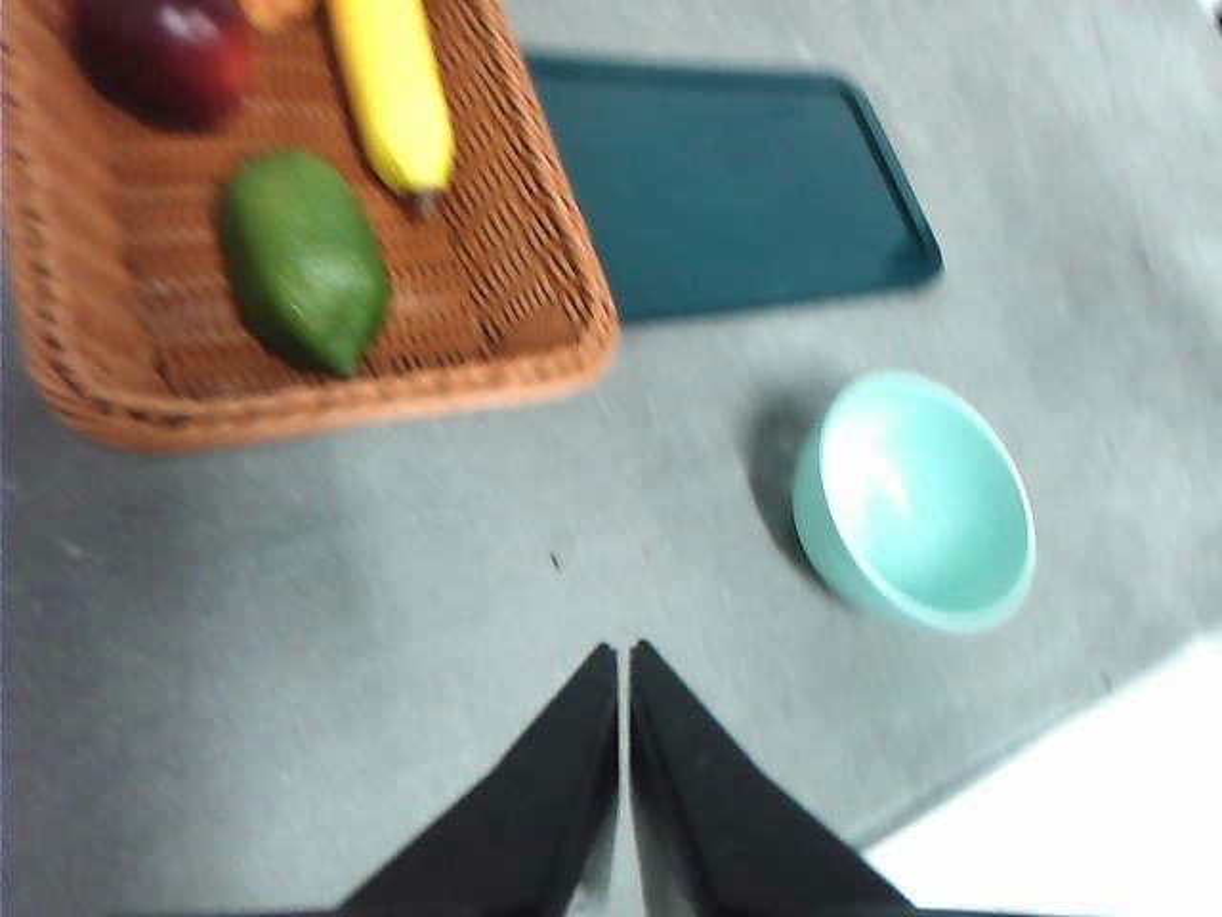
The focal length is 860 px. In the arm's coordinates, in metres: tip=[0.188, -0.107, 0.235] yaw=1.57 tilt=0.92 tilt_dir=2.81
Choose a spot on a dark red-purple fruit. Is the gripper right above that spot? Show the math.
Dark red-purple fruit: pixel (163, 48)
Going straight down, the gripper lands at: (389, 824)
Offset right in the picture ≈ -0.121 m
Offset up in the picture ≈ 0.248 m
Picture right, in the arm's axes = (cos(yaw), sin(yaw)) = (cos(1.57), sin(1.57)) = (0.001, 1.000)
Picture up, in the arm's axes = (-sin(yaw), cos(yaw)) = (-1.000, 0.001)
Move = offset right * picture right + offset up * picture up = -0.121 * (0.001, 1.000) + 0.248 * (-1.000, 0.001) = (-0.248, -0.121) m
New position = tip + move = (0.188, -0.107) + (-0.248, -0.121) = (-0.060, -0.228) m
Length of the move = sqrt((-0.248)^2 + (-0.121)^2) = 0.276 m
Lined up (within 0.02 m)? 0.276 >= 0.02, so no
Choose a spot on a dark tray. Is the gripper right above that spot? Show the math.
Dark tray: pixel (726, 182)
Going straight down, the gripper lands at: (389, 824)
Offset right in the picture ≈ 0.147 m
Offset up in the picture ≈ 0.343 m
Picture right, in the arm's axes = (cos(yaw), sin(yaw)) = (cos(1.57), sin(1.57)) = (0.001, 1.000)
Picture up, in the arm's axes = (-sin(yaw), cos(yaw)) = (-1.000, 0.001)
Move = offset right * picture right + offset up * picture up = 0.147 * (0.001, 1.000) + 0.343 * (-1.000, 0.001) = (-0.343, 0.147) m
New position = tip + move = (0.188, -0.107) + (-0.343, 0.147) = (-0.155, 0.040) m
Length of the move = sqrt((-0.343)^2 + 0.147^2) = 0.373 m
Lined up (within 0.02 m)? 0.373 >= 0.02, so no
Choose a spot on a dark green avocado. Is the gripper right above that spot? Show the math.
Dark green avocado: pixel (302, 262)
Going straight down, the gripper lands at: (389, 824)
Offset right in the picture ≈ -0.061 m
Offset up in the picture ≈ 0.172 m
Picture right, in the arm's axes = (cos(yaw), sin(yaw)) = (cos(1.57), sin(1.57)) = (0.001, 1.000)
Picture up, in the arm's axes = (-sin(yaw), cos(yaw)) = (-1.000, 0.001)
Move = offset right * picture right + offset up * picture up = -0.061 * (0.001, 1.000) + 0.172 * (-1.000, 0.001) = (-0.172, -0.061) m
New position = tip + move = (0.188, -0.107) + (-0.172, -0.061) = (0.016, -0.168) m
Length of the move = sqrt((-0.172)^2 + (-0.061)^2) = 0.182 m
Lined up (within 0.02 m)? 0.182 >= 0.02, so no
